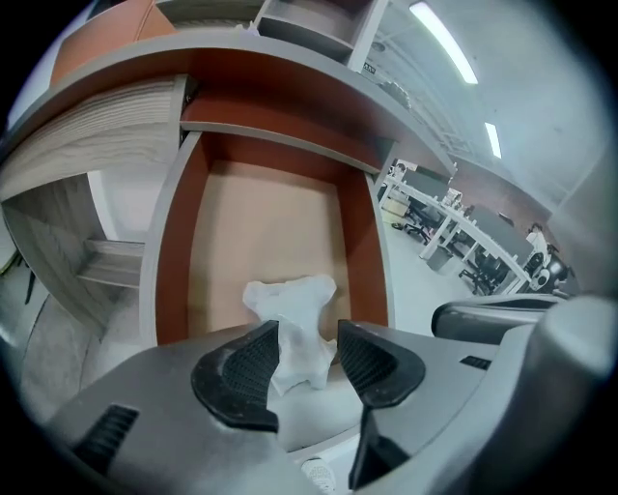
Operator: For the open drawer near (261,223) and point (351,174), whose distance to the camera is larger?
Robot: point (351,174)
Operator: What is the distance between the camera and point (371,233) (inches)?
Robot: 5.8
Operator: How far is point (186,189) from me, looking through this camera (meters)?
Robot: 0.090
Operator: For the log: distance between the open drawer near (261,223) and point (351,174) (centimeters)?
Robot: 13.3
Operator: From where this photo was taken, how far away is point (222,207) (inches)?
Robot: 5.3
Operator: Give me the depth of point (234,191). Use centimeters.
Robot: 14.4
